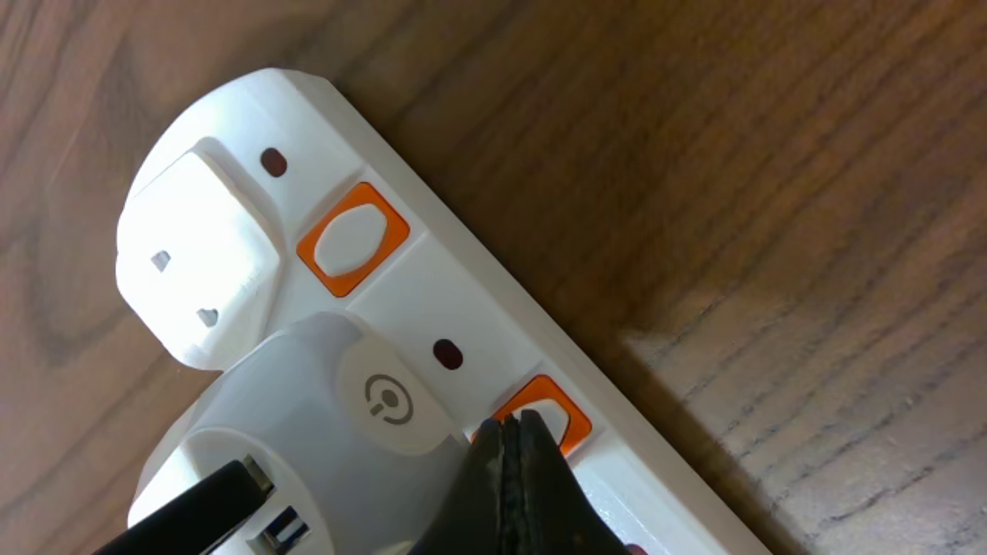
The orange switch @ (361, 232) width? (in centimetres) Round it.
2 centimeters
